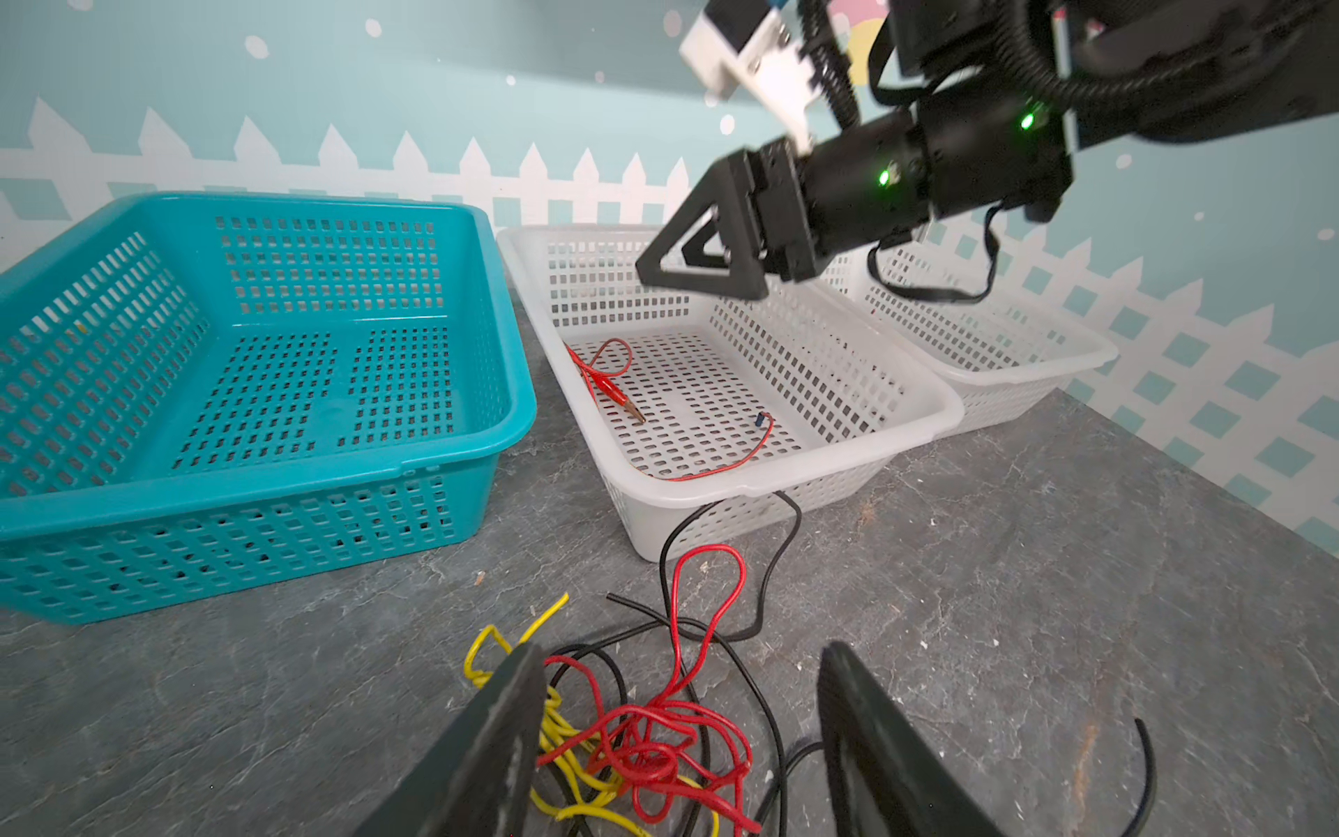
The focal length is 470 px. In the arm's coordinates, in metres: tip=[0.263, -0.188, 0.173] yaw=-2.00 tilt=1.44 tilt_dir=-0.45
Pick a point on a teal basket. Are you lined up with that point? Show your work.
Teal basket: at (267, 396)
Going straight down, the gripper lands: below the picture
Gap right in the picture: about -0.298 m
Gap up in the picture: about 0.261 m
Picture right, in the arm's axes = (cos(yaw), sin(yaw)) = (cos(-2.00), sin(-2.00)) = (-0.416, -0.909)
Picture up, in the arm's axes = (-sin(yaw), cos(yaw)) = (0.909, -0.416)
Move = gap right * picture right + gap up * picture up = -0.298 * (-0.416, -0.909) + 0.261 * (0.909, -0.416) = (0.361, 0.162) m
Goal = tip + move = (0.263, -0.188) + (0.361, 0.162) = (0.624, -0.026) m
Distance to move = sqrt(0.361^2 + 0.162^2) = 0.396 m
Lined up (within 0.02 m)? 0.396 >= 0.02, so no
